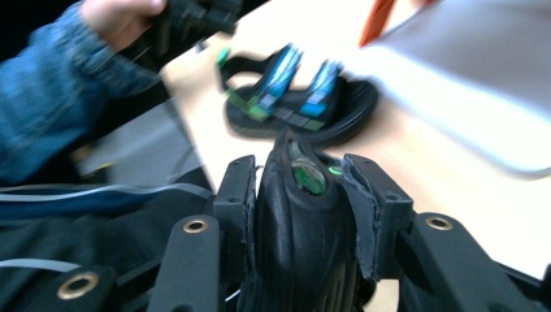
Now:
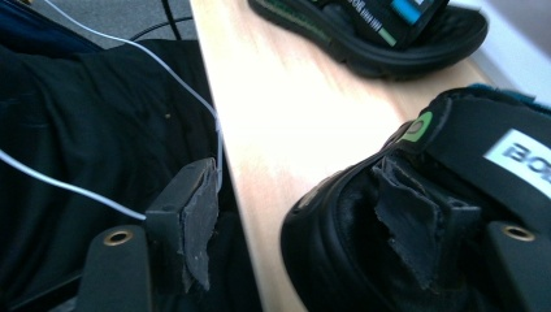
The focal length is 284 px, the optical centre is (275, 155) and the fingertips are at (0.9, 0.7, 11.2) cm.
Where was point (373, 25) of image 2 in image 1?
[298, 124]
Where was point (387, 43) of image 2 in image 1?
[312, 130]
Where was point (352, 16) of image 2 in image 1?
[285, 123]
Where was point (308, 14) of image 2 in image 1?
[265, 128]
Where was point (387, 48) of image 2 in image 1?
[315, 132]
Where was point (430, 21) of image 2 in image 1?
[339, 100]
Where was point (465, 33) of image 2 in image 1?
[367, 96]
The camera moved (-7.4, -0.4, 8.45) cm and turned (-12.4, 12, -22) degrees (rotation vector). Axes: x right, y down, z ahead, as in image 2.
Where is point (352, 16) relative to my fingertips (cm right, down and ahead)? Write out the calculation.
In image 1: (285, 123)
Lens distortion: small
With the camera's turn undone = (285, 123) rotated by (12.4, -12, 22) degrees = (250, 54)
Disparity in x = 250 - 352 = -102 px
Pixels from centre = 250 - 275 = -25 px
Depth = (focal length × move right - pixels from centre × move ahead) / disparity = (284 × (-7.4) - (-25) × 8.45) / (-102) = (-2101.6 - (-211.25)) / (-102) = -1890.35 / (-102) = 18.5 cm
Right of the camera ≈ 5.1 cm
Down from the camera ≈ -9.2 cm
Offset = (right, down, depth) - fingertips = (5.1, -9.2, 18.5) - (0.9, 0.7, 11.2) = (4.2, -9.9, 7.3) cm
If I closed now, would that point be between the fingertips? no
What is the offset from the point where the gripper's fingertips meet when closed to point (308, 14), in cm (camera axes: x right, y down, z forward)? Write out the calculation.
In image 1: (265, 128)
Lens distortion: small
With the camera's turn undone = (265, 128) rotated by (12.4, -12, 22) degrees = (228, 50)
Disparity in x = 228 - 308 = -80 px
Pixels from centre = 228 - 275 = -47 px
Depth = (focal length × move right - pixels from centre × move ahead) / disparity = (284 × (-7.4) - (-47) × 8.45) / (-80) = (-2101.6 - (-397.15)) / (-80) = -1704.45 / (-80) = 21.3 cm
Right of the camera = (x - centre x) × depth / focal length = (308 - 275) × 21.3 / 284 = 2.5 cm
Down from the camera = (y - centre y) × depth / focal length = (14 - 155) × 21.3 / 284 = -10.6 cm
Offset = (right, down, depth) - fingertips = (2.5, -10.6, 21.3) - (0.9, 0.7, 11.2) = (1.6, -11.3, 10.1) cm
If I closed now, would that point be between the fingertips? no
